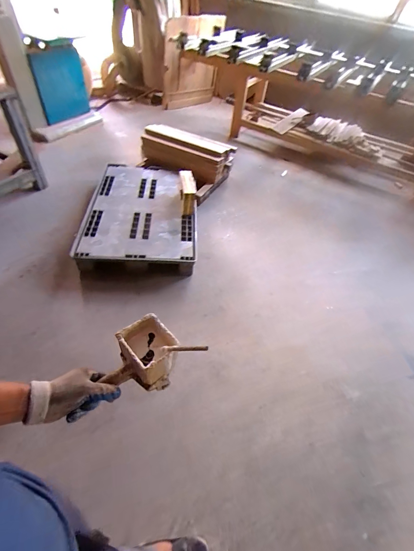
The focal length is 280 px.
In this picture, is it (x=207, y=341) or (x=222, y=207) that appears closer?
(x=207, y=341)

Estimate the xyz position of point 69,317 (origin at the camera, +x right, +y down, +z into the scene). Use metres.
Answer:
(-0.910, 0.278, 1.837)

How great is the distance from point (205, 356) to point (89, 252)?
111.0 cm

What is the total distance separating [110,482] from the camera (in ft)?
3.918

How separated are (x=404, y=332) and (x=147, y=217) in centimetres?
204.4

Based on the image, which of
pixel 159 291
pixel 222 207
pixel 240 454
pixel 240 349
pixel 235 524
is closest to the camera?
pixel 235 524

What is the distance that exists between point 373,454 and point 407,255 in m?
1.626

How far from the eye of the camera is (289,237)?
7.778 ft

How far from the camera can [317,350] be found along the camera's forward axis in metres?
1.613

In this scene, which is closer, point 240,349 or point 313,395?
point 313,395

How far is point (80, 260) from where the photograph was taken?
196.8 cm

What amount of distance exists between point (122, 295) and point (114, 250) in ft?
1.125

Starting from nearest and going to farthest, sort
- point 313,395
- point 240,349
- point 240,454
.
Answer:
point 240,454
point 313,395
point 240,349

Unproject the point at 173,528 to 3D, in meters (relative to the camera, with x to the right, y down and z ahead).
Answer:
(-0.132, 0.989, 1.085)

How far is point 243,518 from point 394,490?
65.9 centimetres

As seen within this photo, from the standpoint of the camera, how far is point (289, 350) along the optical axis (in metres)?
1.606

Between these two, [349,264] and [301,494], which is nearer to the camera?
[301,494]

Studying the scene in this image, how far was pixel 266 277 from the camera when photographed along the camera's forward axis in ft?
6.633

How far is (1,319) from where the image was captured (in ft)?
5.833

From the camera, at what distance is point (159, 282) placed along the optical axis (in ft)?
6.555

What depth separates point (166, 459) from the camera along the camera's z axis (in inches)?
50.65

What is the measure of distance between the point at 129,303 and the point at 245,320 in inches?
31.61

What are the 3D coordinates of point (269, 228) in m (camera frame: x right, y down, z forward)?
(0.552, -0.416, 2.453)
